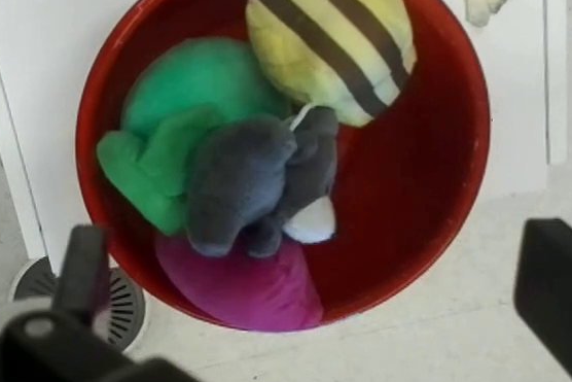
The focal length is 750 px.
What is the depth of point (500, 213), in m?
1.242
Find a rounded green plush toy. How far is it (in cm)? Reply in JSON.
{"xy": [198, 83], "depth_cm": 28.2}
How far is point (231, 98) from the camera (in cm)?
27.7
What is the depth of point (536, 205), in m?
1.243
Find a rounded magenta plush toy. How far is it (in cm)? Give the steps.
Position in the image: (249, 288)
Edge pixels: (171, 282), (314, 285)
Size in pixels = √((314 - 171)² + (285 - 282)²) = 143 px
Actual size ≈ 5.6 cm
Distance = focal length × actual size / size in pixels = 750 × 5.6 / 143 = 29.4 cm
